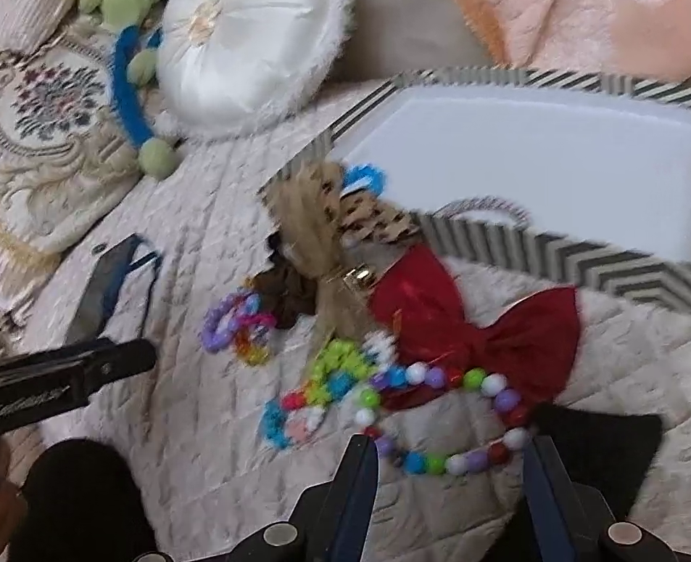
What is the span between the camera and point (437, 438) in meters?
0.192

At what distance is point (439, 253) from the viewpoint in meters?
0.277

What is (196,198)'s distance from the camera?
0.518m

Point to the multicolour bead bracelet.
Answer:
(447, 419)

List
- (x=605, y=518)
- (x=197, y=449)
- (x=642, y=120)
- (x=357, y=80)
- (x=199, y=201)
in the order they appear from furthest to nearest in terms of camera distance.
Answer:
(x=357, y=80) → (x=199, y=201) → (x=642, y=120) → (x=197, y=449) → (x=605, y=518)

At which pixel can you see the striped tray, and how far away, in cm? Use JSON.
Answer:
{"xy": [584, 263], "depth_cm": 20.4}

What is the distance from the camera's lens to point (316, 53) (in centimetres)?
52.2

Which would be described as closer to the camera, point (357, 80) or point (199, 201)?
point (199, 201)

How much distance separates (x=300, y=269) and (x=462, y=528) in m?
0.152

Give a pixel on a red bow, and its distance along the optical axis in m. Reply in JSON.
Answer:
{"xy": [483, 337], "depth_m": 0.198}

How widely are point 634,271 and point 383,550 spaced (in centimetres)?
17.7

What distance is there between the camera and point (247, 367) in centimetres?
27.5

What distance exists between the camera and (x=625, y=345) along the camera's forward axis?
18.6cm

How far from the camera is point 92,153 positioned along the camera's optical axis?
2.119 feet

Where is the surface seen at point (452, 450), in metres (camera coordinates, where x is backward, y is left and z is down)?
(-0.185, -0.046, 0.075)

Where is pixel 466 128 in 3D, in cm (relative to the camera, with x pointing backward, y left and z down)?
(-38.7, -10.5, -14.3)

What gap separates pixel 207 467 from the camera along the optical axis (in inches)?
9.38

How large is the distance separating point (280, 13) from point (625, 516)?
60.3 centimetres

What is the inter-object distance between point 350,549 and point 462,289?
0.193 m

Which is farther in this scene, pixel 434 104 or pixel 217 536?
pixel 434 104
